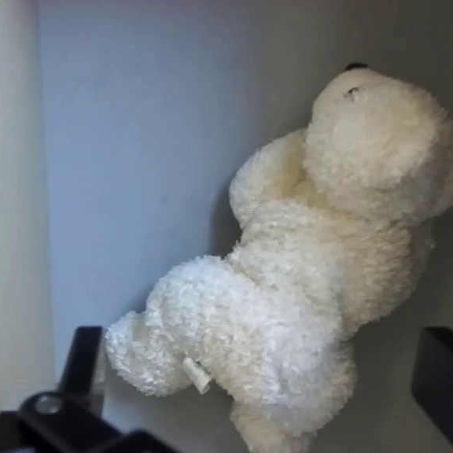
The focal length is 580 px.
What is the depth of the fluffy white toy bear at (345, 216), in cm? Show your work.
Actual span ≈ 14.6 cm
Edge pixels: (214, 380), (438, 103)
Apparent span = sqrt((438 - 214)^2 + (380 - 103)^2) = 356 px
Distance = focal length * actual span / apparent span = 580 * 14.6 / 356 = 23.8 cm
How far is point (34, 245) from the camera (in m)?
0.288
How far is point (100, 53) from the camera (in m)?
0.305
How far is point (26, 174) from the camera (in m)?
0.277
